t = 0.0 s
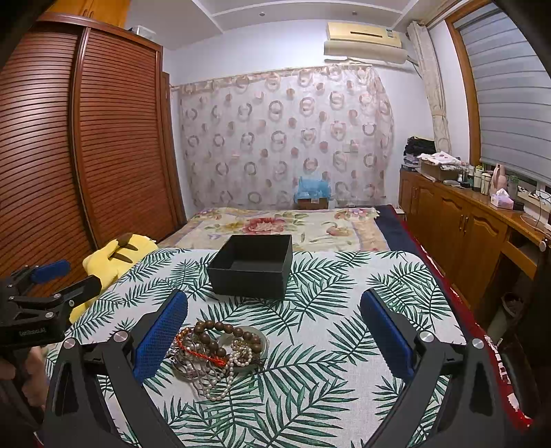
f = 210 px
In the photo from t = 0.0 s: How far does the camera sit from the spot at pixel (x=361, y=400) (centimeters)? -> About 16.1 cm
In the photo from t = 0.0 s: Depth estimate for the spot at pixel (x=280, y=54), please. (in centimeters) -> About 164.0 cm
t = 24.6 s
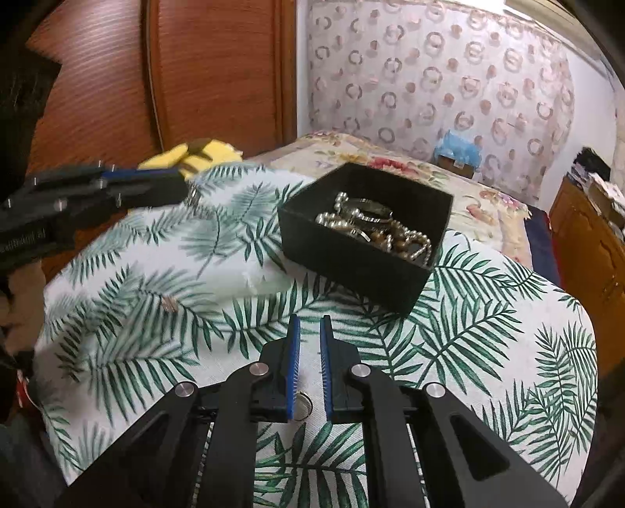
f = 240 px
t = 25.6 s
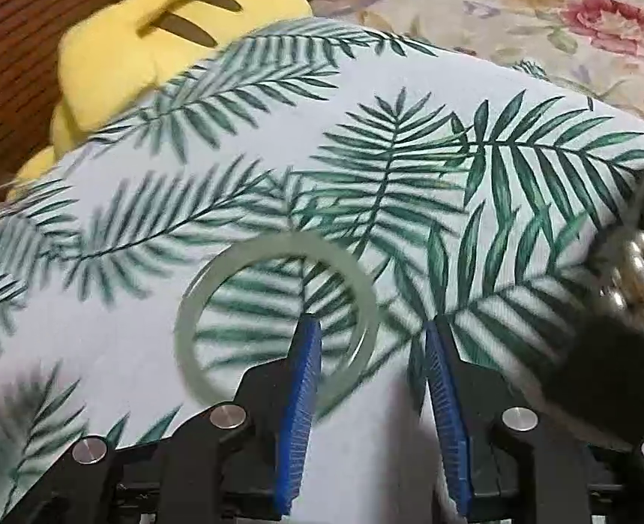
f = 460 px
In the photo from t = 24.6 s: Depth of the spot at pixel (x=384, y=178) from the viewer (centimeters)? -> About 24.6 cm
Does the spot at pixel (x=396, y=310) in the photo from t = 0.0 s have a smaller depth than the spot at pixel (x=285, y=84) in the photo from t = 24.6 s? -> Yes
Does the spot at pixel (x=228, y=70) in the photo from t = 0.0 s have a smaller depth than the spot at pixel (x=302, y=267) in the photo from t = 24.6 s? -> No
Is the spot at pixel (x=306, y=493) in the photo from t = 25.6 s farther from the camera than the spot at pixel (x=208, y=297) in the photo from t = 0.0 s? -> No
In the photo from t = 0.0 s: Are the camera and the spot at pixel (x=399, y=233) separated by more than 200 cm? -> No
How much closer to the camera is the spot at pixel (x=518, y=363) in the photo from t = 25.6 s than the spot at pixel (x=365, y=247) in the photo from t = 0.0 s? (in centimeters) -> 86.2 cm
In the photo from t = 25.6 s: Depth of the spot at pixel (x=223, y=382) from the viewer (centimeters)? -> About 15.0 cm
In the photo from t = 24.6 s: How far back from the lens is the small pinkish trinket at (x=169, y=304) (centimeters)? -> About 18.3 cm
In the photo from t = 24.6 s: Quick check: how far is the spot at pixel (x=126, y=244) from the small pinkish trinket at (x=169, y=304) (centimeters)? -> About 15.4 cm
